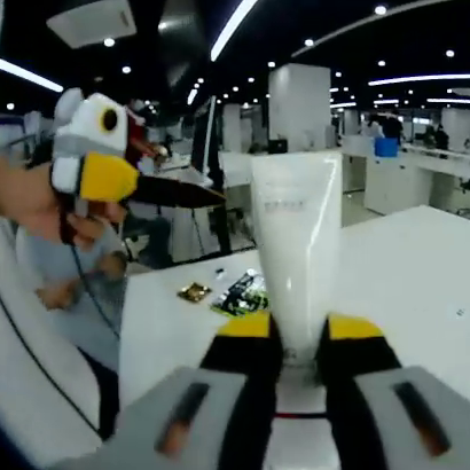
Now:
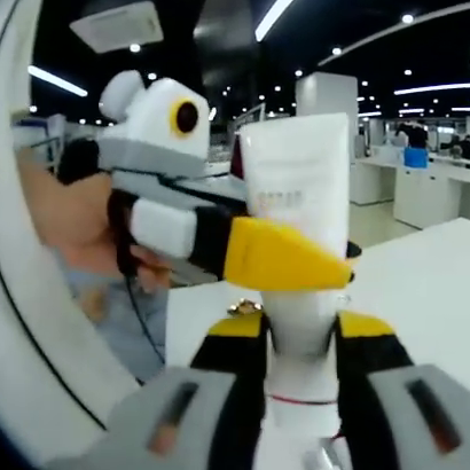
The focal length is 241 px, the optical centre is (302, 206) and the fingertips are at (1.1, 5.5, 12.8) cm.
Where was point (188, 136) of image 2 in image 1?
[111, 133]
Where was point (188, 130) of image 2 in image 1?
[111, 128]
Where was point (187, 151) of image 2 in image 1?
[111, 143]
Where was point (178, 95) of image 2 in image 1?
[104, 105]
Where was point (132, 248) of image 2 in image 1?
[69, 218]
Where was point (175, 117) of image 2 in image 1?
[102, 120]
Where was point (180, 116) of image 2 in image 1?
[105, 119]
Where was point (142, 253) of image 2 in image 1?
[77, 229]
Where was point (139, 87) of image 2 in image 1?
[76, 100]
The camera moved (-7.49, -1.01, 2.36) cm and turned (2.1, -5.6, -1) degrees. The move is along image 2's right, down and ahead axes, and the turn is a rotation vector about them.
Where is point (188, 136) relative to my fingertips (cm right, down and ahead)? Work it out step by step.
Match in image 1: (111, 133)
Lens distortion: too large to triangulate
Depth ≈ 15.3 cm
Right of the camera ≈ -8.1 cm
Down from the camera ≈ -4.9 cm
From the fingertips = (right, down, depth) - fingertips = (-8.1, -4.9, 15.3) - (1.1, 5.5, 12.8) = (-9.2, -10.4, 2.5) cm
Between the fingers? no
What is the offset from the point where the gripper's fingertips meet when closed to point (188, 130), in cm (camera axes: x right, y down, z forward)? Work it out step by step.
Match in image 1: (111, 128)
Lens distortion: too large to triangulate
Depth ≈ 15.2 cm
Right of the camera ≈ -8.1 cm
Down from the camera ≈ -5.4 cm
From the fingertips = (right, down, depth) - fingertips = (-8.1, -5.4, 15.2) - (1.1, 5.5, 12.8) = (-9.2, -10.9, 2.4) cm
Between the fingers? no
